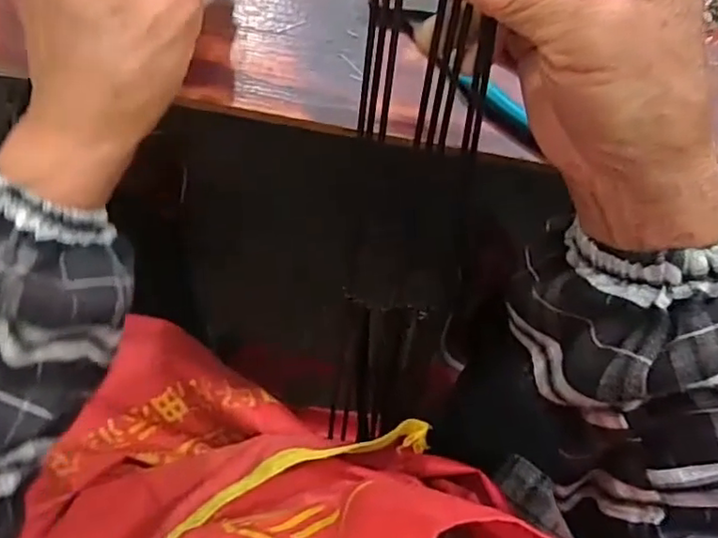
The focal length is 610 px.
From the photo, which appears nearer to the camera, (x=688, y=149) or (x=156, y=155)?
(x=688, y=149)

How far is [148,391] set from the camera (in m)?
0.47

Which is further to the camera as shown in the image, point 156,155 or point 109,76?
point 156,155

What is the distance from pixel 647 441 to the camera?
0.27m

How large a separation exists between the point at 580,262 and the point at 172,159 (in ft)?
2.35

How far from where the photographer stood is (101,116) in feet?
0.76

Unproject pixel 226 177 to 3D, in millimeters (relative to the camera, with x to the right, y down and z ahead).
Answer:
(-190, -134, 848)

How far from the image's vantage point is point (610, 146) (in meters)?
0.19

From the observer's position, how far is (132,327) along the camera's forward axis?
46.5cm

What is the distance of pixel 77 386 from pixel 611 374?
23.6 centimetres

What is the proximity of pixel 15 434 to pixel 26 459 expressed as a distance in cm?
2.7

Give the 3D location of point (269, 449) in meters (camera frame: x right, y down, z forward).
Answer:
(-0.054, 0.104, 0.381)

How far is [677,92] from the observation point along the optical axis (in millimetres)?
182

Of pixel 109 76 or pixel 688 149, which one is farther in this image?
pixel 109 76

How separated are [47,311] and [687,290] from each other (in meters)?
0.23

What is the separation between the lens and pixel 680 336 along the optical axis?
0.702 ft

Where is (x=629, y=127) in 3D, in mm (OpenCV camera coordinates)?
(83, -45, 184)

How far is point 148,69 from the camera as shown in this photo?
9.03 inches

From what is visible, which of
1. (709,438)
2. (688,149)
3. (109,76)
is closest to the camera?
(688,149)

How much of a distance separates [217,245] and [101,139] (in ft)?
2.12

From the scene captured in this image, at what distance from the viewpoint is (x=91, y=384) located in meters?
0.30

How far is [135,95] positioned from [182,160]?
25.59 inches

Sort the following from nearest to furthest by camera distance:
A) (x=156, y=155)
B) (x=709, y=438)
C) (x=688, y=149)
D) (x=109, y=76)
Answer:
(x=688, y=149)
(x=109, y=76)
(x=709, y=438)
(x=156, y=155)
